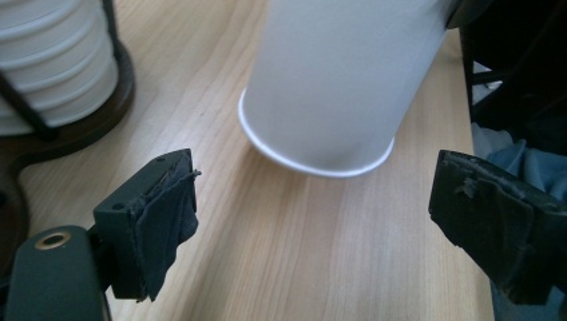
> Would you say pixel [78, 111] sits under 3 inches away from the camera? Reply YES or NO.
NO.
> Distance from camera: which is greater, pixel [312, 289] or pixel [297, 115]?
Pixel [312, 289].
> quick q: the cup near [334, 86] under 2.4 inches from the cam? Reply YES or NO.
NO.
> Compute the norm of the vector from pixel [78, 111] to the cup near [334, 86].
About 5.2 inches.
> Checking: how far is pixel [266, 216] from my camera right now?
About 6.8 inches.
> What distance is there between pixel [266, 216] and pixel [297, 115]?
About 2.7 inches.
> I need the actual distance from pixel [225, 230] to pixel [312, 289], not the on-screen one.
About 2.3 inches.
